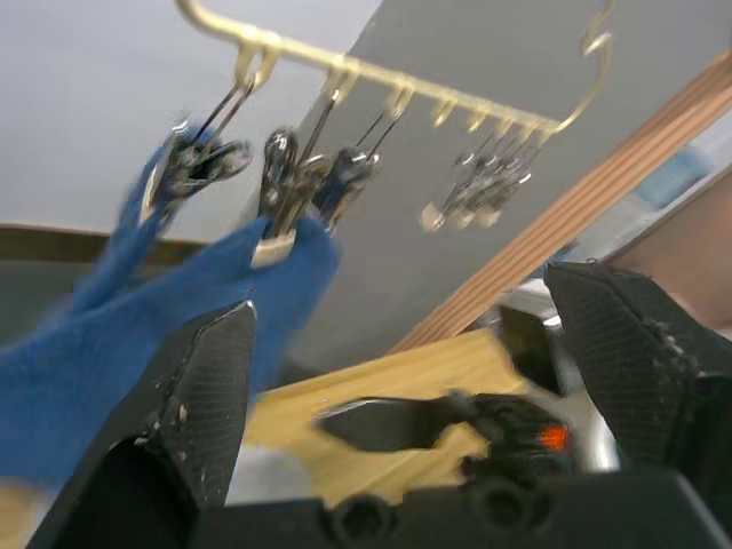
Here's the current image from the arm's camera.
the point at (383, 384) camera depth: 43.1cm.
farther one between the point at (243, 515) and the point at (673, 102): The point at (673, 102).
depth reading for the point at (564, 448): 19.1cm.
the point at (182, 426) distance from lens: 6.8cm.
